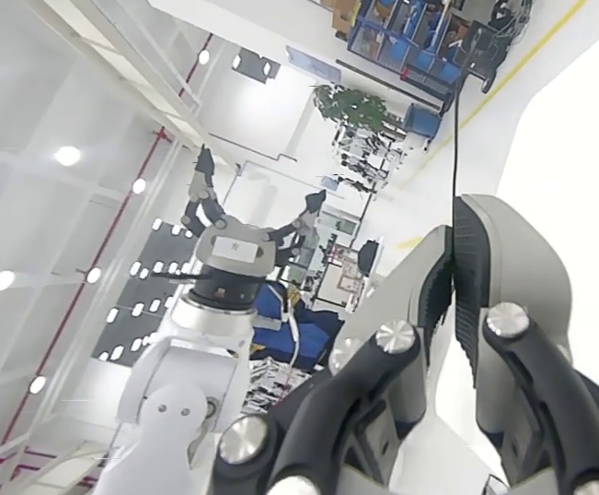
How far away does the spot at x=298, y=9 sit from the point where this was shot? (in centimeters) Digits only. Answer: 464.6
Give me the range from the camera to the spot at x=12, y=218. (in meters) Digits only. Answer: 5.731
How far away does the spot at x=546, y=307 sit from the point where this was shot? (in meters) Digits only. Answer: 0.083
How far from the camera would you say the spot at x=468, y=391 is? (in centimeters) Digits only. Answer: 52.8
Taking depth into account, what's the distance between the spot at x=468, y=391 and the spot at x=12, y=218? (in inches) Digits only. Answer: 237.8
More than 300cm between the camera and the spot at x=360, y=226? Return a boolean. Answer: true
